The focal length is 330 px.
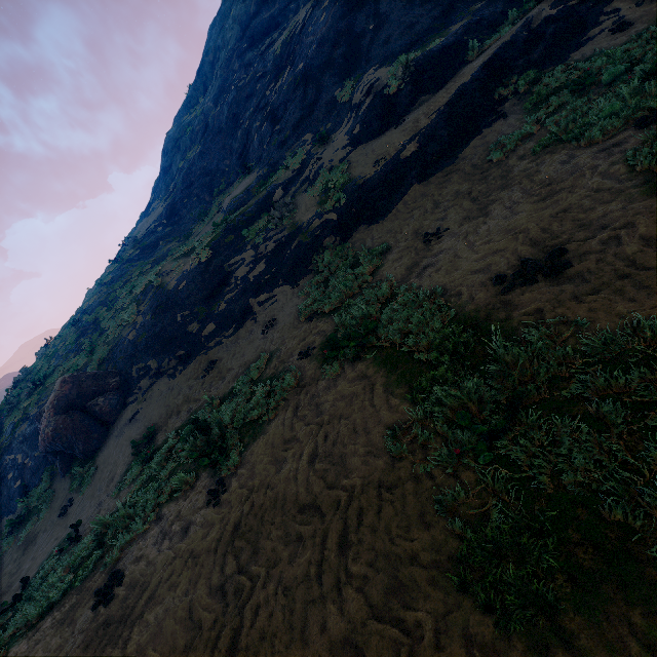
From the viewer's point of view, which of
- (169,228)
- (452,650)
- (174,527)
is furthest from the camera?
(169,228)

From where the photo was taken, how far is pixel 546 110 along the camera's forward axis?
7562 mm

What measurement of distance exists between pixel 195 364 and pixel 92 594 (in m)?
7.58

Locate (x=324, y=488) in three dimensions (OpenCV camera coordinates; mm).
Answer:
(-42, 1861, 3830)

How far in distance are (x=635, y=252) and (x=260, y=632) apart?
5.14 metres

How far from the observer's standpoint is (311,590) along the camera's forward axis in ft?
9.84

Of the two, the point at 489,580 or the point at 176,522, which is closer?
the point at 489,580

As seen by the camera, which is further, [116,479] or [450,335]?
[116,479]

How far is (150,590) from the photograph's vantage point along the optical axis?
443 cm

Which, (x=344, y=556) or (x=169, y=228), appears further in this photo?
(x=169, y=228)

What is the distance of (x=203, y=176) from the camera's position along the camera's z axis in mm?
24953

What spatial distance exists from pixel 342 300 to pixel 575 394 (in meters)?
5.75

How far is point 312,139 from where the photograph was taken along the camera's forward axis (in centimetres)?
1563

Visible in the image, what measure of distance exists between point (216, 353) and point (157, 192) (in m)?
29.4

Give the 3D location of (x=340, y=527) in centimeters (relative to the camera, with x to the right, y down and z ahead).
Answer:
(12, 199, 329)

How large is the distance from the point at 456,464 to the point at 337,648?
1688 millimetres

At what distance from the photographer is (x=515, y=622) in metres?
1.94

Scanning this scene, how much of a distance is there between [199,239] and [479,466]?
18.7 m

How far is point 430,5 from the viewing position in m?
14.1

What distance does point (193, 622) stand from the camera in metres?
3.60

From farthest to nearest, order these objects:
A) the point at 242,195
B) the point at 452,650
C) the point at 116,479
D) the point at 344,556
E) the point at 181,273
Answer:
the point at 242,195 > the point at 181,273 > the point at 116,479 > the point at 344,556 > the point at 452,650

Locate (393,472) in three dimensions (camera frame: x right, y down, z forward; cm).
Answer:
(66, 146, 333)

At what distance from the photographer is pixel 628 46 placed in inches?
282
